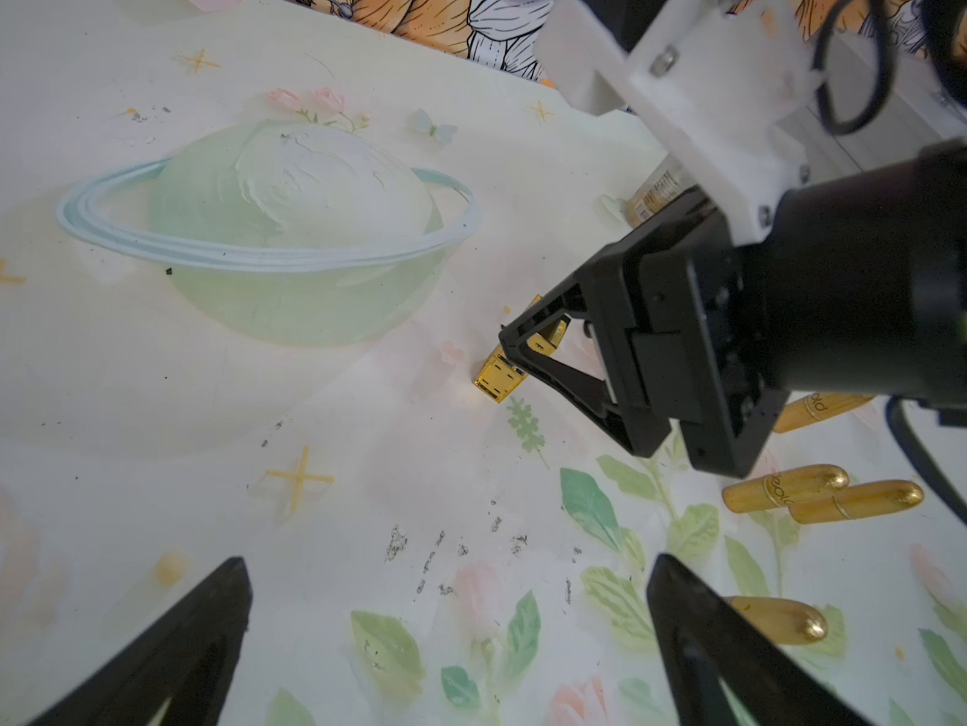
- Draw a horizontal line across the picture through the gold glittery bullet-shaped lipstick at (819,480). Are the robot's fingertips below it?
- Yes.
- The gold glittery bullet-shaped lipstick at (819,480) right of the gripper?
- Yes.
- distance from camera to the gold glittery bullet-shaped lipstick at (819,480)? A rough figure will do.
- 239 mm.
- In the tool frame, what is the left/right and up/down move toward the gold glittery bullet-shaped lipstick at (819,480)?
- Right: 214 mm, then down: 84 mm.
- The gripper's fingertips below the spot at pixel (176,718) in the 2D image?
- No.
